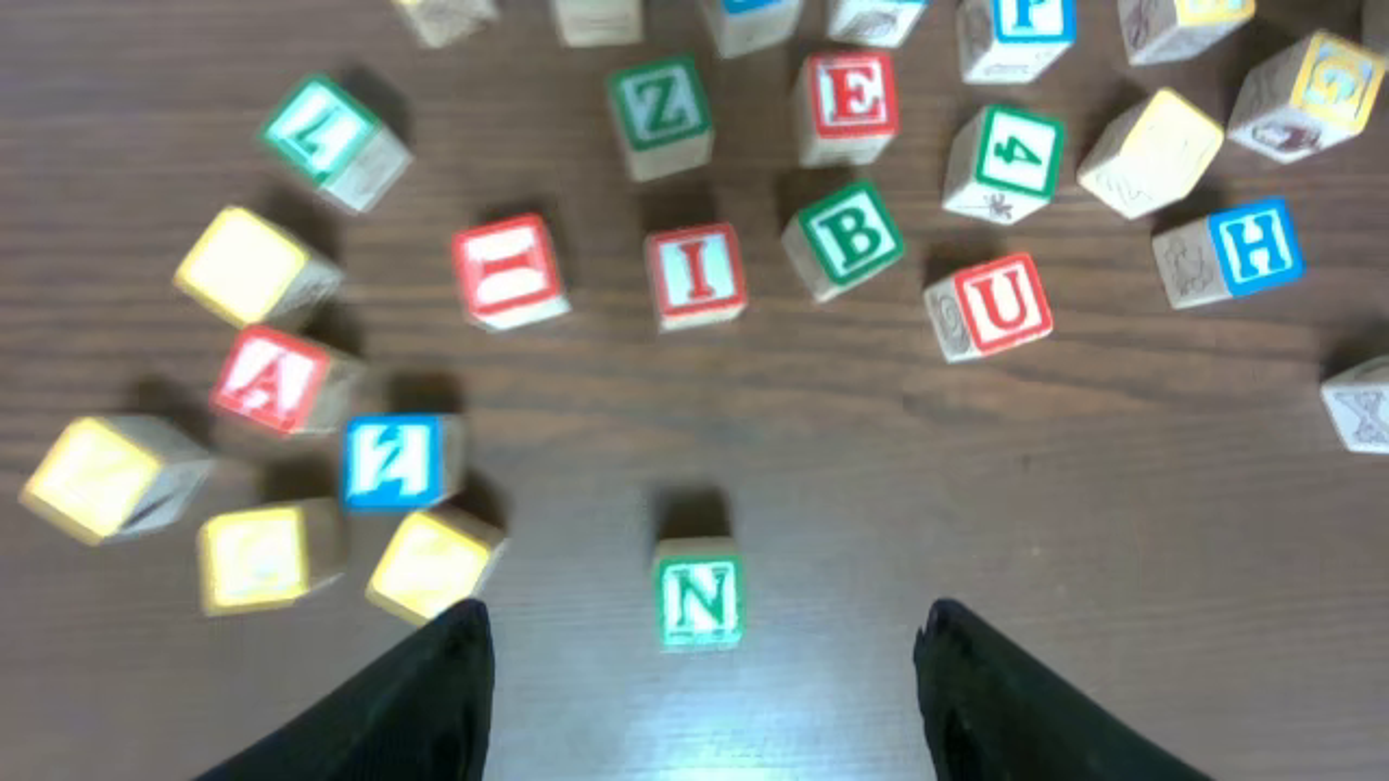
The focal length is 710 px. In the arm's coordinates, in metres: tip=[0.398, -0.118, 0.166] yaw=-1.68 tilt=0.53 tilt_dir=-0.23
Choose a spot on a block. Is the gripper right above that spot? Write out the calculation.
Block: pixel (122, 469)
Going straight down, the gripper lands at: (664, 510)
Error right in the picture ~ -0.179 m
Error up in the picture ~ 0.015 m
Picture right, in the arm's axes = (cos(yaw), sin(yaw)) = (cos(-1.68), sin(-1.68)) = (-0.109, -0.994)
Picture up, in the arm's axes = (-sin(yaw), cos(yaw)) = (0.994, -0.109)
Move = error right * picture right + error up * picture up = -0.179 * (-0.109, -0.994) + 0.015 * (0.994, -0.109) = (0.034, 0.176) m
Target = tip + move = (0.398, -0.118) + (0.034, 0.176) = (0.432, 0.058) m
Distance to move = sqrt(0.034**2 + 0.176**2) = 0.179 m
Lined up (within 0.02 m)? 0.179 >= 0.02, so no
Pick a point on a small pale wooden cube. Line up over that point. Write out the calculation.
Small pale wooden cube: pixel (445, 545)
Going straight down, the gripper lands at: (664, 510)
Error right in the picture ~ -0.073 m
Error up in the picture ~ -0.010 m
Picture right, in the arm's axes = (cos(yaw), sin(yaw)) = (cos(-1.68), sin(-1.68)) = (-0.109, -0.994)
Picture up, in the arm's axes = (-sin(yaw), cos(yaw)) = (0.994, -0.109)
Move = error right * picture right + error up * picture up = -0.073 * (-0.109, -0.994) + (-0.010) * (0.994, -0.109) = (-0.002, 0.074) m
Target = tip + move = (0.398, -0.118) + (-0.002, 0.074) = (0.396, -0.044) m
Distance to move = sqrt((-0.002)**2 + 0.074**2) = 0.074 m
Lined up already (within 0.02 m)? 0.074 >= 0.02, so no
